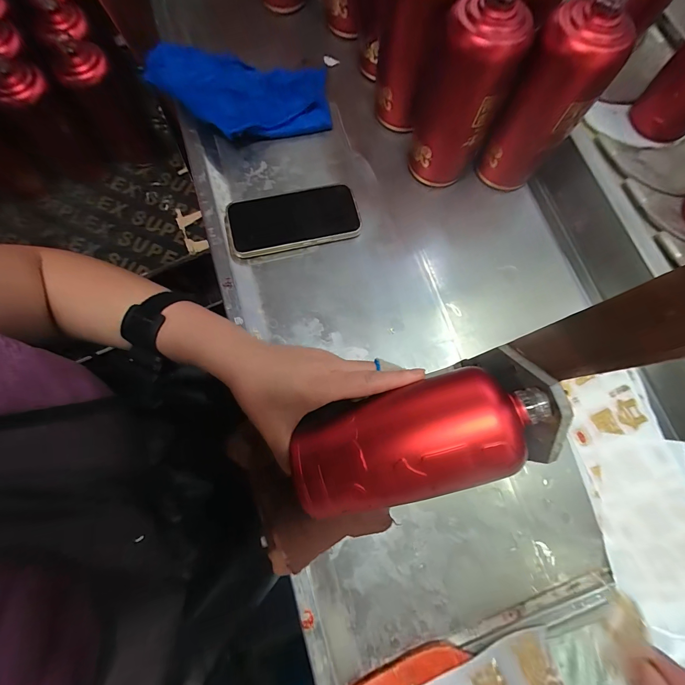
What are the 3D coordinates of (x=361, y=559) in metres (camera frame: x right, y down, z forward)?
(0.019, 0.210, 0.309)

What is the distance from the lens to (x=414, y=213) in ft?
1.373

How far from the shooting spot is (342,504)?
0.767 feet

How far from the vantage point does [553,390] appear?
22.8cm

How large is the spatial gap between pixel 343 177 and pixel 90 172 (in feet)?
1.539

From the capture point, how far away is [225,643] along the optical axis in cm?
37.2

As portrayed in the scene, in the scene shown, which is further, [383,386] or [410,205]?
[410,205]

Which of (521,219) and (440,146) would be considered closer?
(440,146)

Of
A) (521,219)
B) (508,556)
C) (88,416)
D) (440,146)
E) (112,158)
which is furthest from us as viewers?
(112,158)

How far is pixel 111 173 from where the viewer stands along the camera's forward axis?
572mm

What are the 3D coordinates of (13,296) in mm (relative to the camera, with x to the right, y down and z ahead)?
(-264, -37, 257)

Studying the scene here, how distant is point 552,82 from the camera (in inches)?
12.05

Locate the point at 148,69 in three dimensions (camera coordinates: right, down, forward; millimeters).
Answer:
(-246, -346, 405)

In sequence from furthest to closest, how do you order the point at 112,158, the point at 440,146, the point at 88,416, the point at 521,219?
the point at 112,158
the point at 521,219
the point at 440,146
the point at 88,416

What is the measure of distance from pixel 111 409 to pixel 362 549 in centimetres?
25.4

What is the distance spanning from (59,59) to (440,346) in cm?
63.3

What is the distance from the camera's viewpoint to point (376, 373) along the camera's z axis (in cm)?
25.5

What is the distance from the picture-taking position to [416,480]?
8.66 inches

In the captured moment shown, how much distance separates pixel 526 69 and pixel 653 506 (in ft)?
1.501

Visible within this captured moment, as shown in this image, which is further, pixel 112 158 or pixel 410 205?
pixel 112 158

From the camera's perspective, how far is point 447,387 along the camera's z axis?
237mm

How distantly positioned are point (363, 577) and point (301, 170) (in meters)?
0.470

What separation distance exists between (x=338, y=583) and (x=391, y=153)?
0.509 m
